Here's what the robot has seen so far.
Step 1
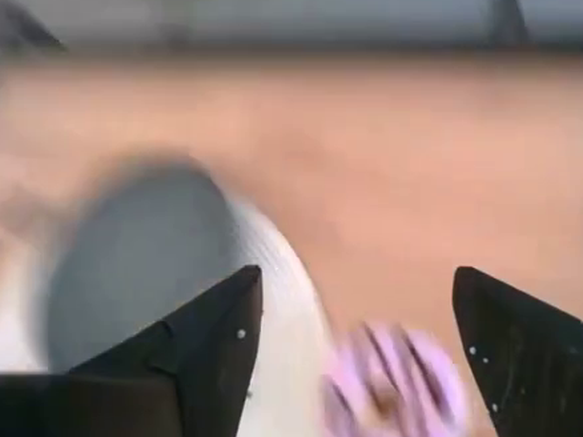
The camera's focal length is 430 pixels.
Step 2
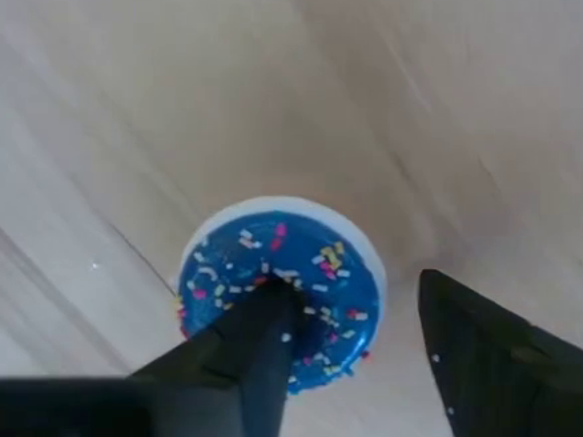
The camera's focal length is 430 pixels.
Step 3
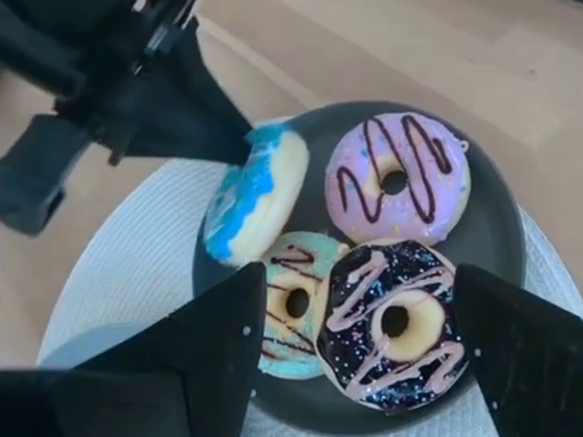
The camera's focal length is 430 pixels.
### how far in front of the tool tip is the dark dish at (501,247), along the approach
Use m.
0.117

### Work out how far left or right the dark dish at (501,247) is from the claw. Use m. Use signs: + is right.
0.084

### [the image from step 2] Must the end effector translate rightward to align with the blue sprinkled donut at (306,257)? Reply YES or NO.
NO

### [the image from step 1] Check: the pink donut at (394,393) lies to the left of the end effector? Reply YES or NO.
NO

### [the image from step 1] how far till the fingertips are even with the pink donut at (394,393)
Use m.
0.098

